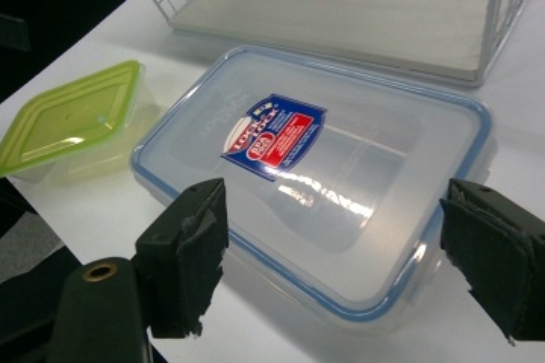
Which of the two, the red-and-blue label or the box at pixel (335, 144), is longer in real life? box
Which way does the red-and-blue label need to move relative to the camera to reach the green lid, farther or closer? farther
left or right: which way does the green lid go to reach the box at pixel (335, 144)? right
